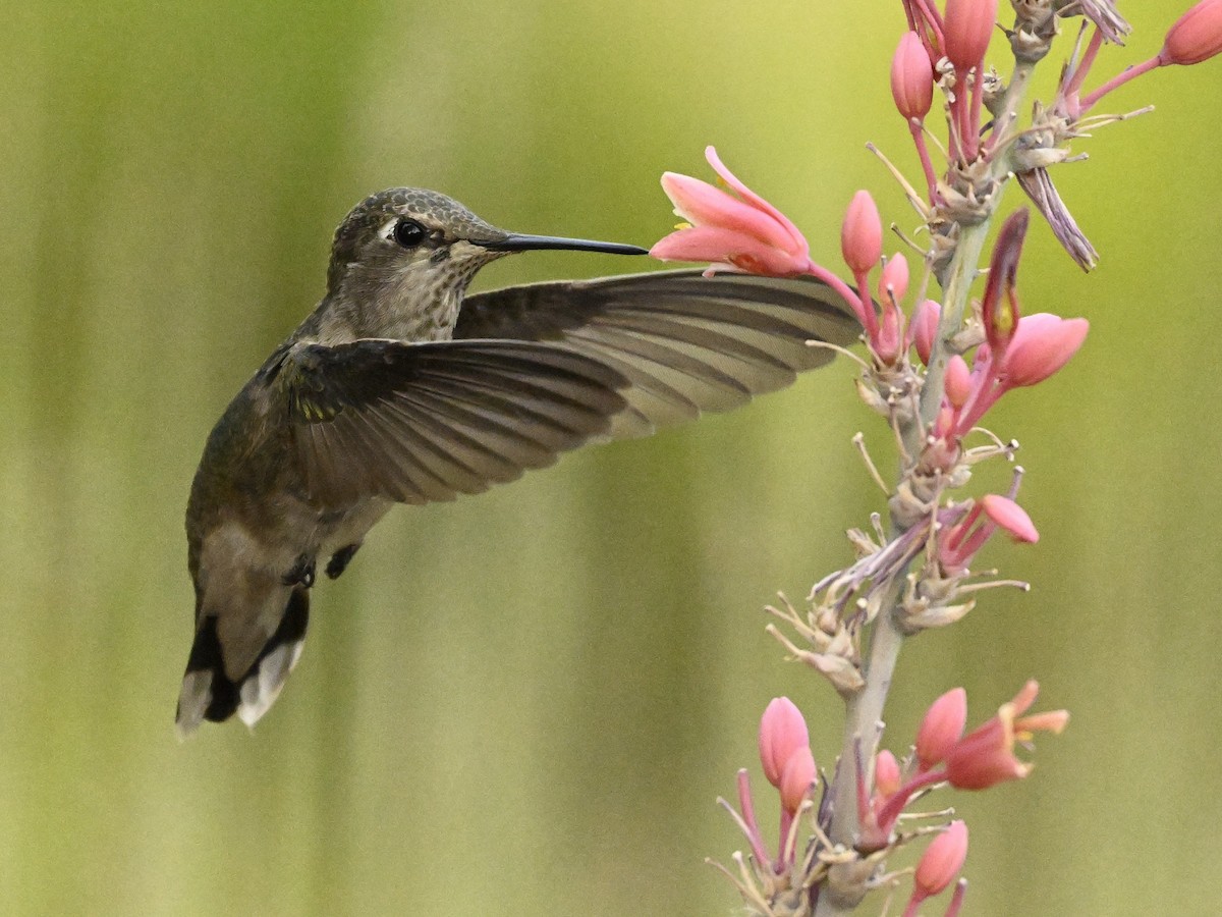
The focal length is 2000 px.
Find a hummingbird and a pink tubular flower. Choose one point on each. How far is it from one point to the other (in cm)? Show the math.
Hummingbird: at (445, 409), depth ≈ 26.6 cm
Pink tubular flower: at (731, 226), depth ≈ 20.6 cm
Offset across the image ≈ 3.8 cm
Depth offset = 26.6 - 20.6 = 6.0 cm
Total distance = √(offset across the image² + depth offset²) = √(3.8² + 6.0²) = 7.1 cm
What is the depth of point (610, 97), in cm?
38.3
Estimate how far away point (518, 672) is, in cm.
38.3
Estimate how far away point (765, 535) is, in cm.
37.4
